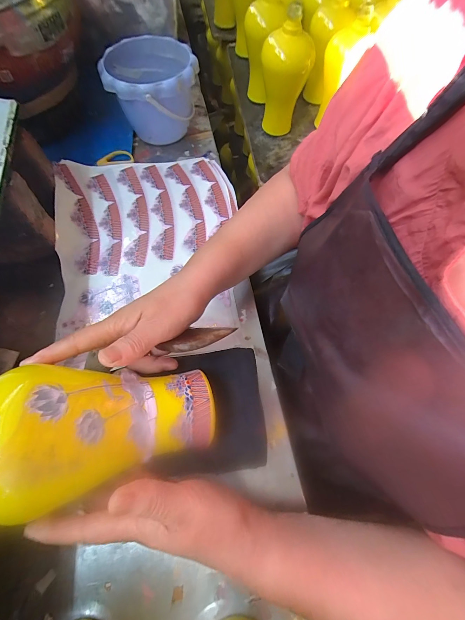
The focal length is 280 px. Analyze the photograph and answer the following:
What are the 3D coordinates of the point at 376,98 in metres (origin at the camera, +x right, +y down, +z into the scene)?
(0.103, -0.151, 0.198)

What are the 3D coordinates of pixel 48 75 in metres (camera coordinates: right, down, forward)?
(-0.280, -0.357, 0.422)

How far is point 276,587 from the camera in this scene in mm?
202

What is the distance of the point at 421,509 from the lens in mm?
216

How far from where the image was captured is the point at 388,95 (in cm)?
19.2

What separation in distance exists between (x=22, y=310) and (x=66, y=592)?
1.067 feet

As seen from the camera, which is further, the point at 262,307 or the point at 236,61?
the point at 236,61

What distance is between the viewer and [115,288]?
40.1cm

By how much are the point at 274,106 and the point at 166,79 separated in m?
0.299

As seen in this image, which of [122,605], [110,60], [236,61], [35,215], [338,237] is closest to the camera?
[338,237]

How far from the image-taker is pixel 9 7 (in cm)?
33.4

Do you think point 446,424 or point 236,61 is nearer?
point 446,424

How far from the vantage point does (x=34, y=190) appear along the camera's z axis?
0.374 meters

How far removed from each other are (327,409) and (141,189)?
0.457 m

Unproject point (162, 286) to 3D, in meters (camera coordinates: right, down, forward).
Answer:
(-0.066, -0.023, 0.264)

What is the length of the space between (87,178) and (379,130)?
45.8 centimetres

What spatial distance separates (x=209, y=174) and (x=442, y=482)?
51.8 cm

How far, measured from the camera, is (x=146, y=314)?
0.237 metres

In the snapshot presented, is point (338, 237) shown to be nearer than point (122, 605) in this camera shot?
Yes

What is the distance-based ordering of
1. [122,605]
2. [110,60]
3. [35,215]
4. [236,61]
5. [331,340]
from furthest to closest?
[236,61]
[110,60]
[35,215]
[122,605]
[331,340]

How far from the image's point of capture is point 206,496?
209mm

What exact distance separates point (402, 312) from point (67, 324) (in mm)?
389

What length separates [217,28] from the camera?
1034mm
